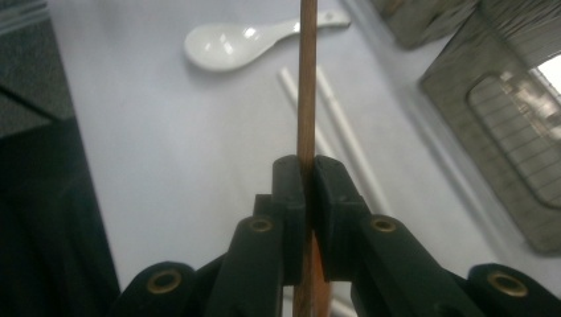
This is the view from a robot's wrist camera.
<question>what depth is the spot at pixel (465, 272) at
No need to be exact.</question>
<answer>Its depth is about 19 cm.</answer>
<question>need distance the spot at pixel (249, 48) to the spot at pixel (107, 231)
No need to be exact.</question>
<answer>Approximately 17 cm.</answer>
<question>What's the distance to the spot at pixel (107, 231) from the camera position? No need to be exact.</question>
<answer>Estimated at 19 cm.</answer>
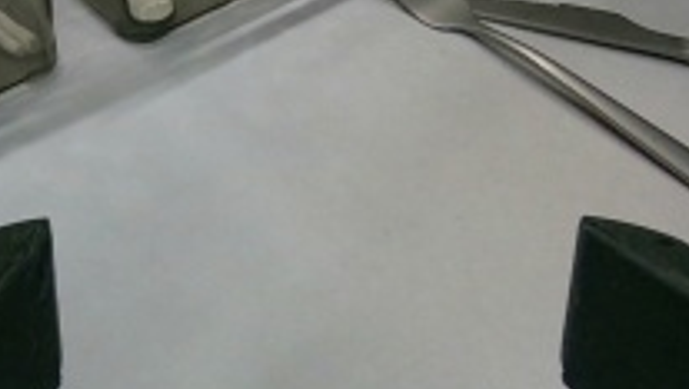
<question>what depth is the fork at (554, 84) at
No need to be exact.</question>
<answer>Its depth is about 28 cm.</answer>
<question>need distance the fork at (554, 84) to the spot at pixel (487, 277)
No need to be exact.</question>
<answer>Approximately 10 cm.</answer>
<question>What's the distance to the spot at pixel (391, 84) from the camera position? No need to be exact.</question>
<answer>Estimated at 26 cm.</answer>
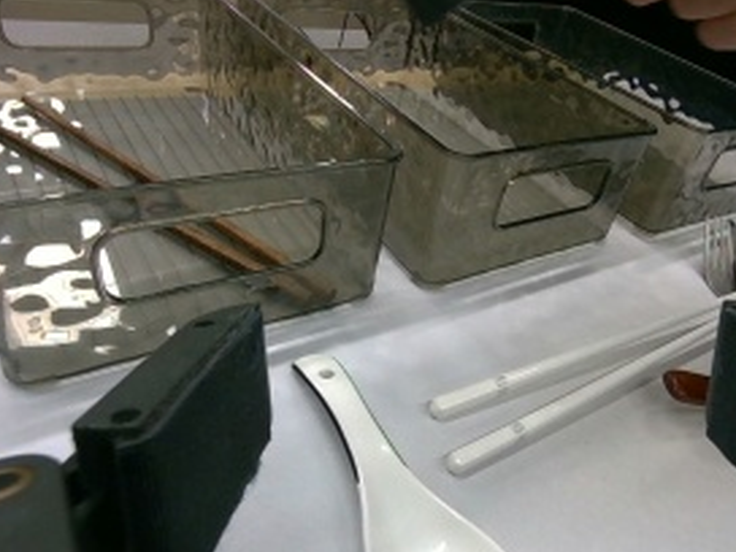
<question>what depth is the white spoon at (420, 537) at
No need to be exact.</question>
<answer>Its depth is about 18 cm.</answer>
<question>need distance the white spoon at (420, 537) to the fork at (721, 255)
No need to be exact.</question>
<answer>Approximately 29 cm.</answer>
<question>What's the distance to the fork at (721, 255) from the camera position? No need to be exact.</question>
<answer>Estimated at 36 cm.</answer>
